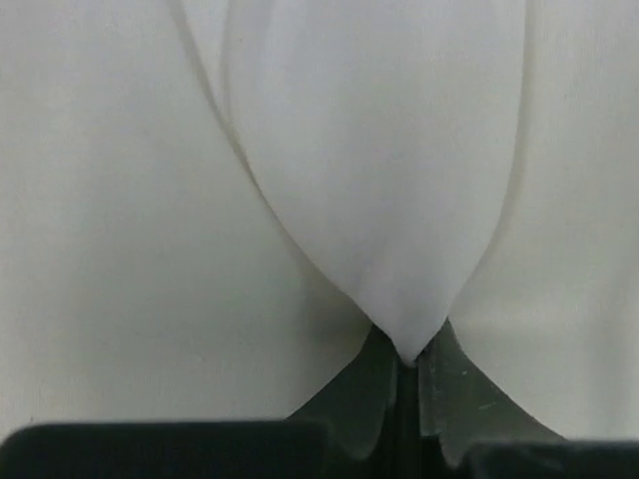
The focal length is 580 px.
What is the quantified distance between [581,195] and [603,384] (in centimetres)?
5.2

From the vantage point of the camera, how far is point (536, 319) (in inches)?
5.93

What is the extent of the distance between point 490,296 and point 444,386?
68mm

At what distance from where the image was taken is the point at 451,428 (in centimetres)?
7.3

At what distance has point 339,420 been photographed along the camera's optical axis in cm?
8.0

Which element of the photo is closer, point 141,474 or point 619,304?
point 141,474

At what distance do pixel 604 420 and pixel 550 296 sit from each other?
0.124 ft

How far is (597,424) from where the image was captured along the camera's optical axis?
14.9 cm

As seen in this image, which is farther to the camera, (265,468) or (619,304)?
(619,304)

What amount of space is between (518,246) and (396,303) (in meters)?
0.035

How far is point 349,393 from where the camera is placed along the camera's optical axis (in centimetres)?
9.0

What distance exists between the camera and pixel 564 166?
0.139m

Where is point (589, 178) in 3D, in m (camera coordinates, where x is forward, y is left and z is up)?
(0.139, -0.069, 0.016)

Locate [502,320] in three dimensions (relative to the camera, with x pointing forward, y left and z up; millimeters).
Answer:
(153, -50, -22)

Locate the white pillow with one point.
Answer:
(371, 124)

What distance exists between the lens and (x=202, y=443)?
3.6 cm

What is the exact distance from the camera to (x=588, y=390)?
0.149 metres
